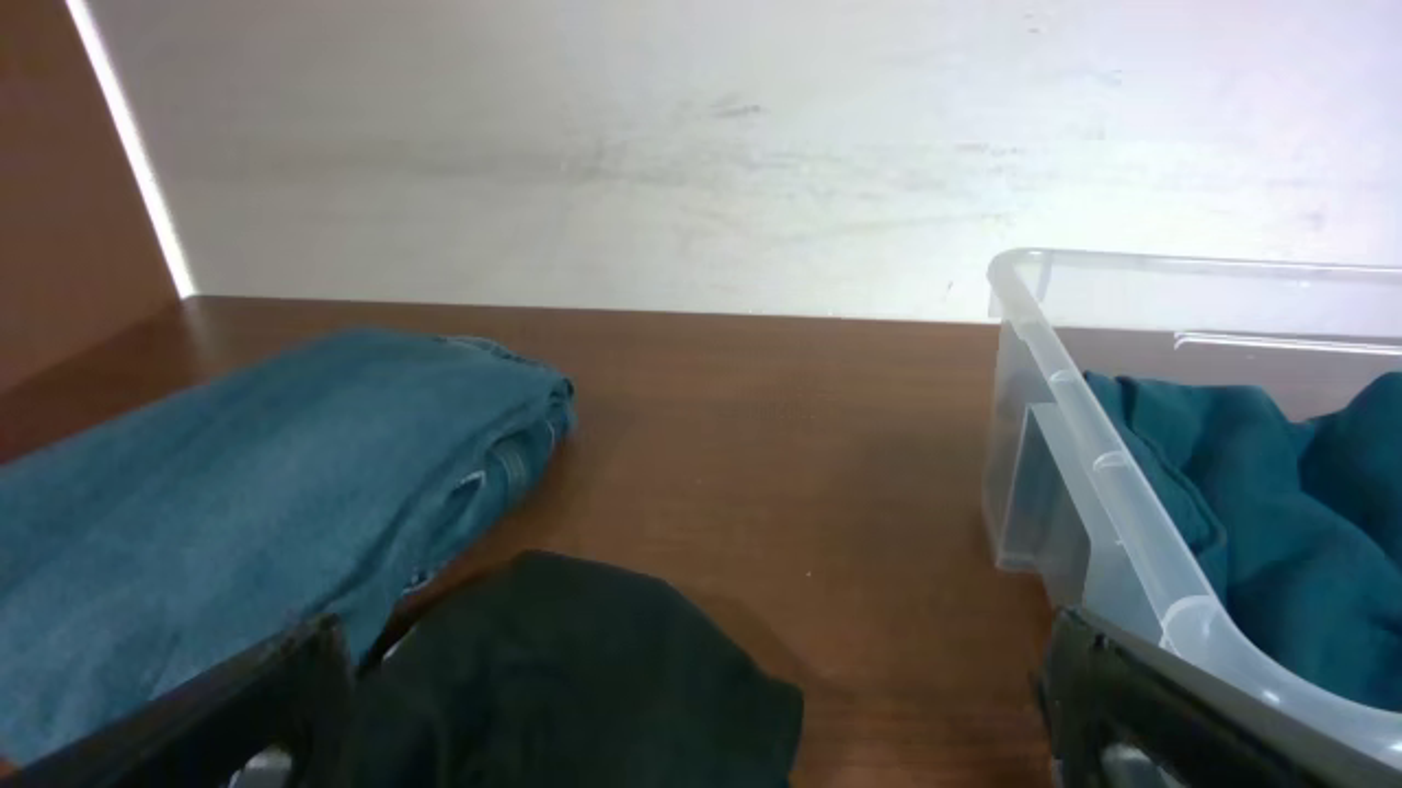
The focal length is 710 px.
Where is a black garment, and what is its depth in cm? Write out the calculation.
Pixel: (566, 681)
Edges: (377, 669), (759, 669)
Apparent span = 759 − 377 = 382 px
True span ≈ 12.9 cm
Depth = focal length × true span ÷ apparent span = 710 × 12.9 ÷ 382 = 24.0 cm
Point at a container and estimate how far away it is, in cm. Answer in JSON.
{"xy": [1282, 327], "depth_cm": 35.0}
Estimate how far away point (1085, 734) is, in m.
0.085
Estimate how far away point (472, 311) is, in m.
0.645
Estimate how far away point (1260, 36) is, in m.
0.489
